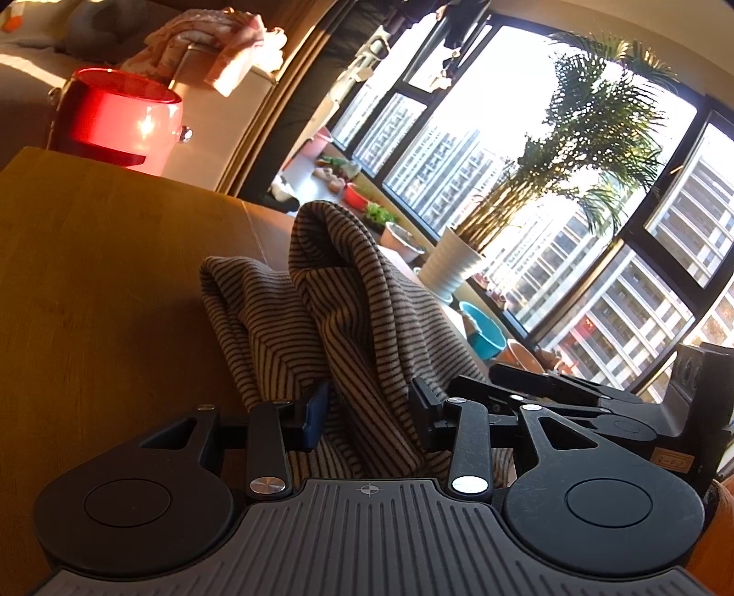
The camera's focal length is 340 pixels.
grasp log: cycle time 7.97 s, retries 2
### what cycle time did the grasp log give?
The cycle time was 7.97 s.

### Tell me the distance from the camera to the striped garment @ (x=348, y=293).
around 16 centimetres

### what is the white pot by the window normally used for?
It's normally used for holding a growing plant.

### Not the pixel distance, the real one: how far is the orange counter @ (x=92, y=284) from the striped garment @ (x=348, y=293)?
around 16 centimetres

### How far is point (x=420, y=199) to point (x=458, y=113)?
around 86 centimetres

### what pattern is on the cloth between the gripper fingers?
thin dark and light stripes

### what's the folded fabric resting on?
It's on a brown wooden tabletop.

